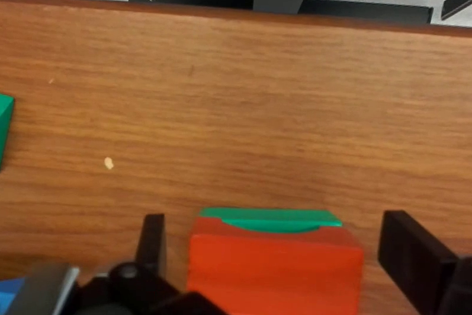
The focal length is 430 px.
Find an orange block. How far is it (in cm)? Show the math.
Location: (276, 274)
Opposite edges: (189, 265), (361, 278)
Size in the image = sqrt((361 - 189)^2 + (278 - 265)^2) = 172 px
True size ≈ 6.3 cm
Depth = focal length * true size / size in the image = 430 * 6.3 / 172 = 15.8 cm
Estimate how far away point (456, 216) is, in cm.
20.7
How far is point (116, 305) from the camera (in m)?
0.11
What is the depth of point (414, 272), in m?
0.14
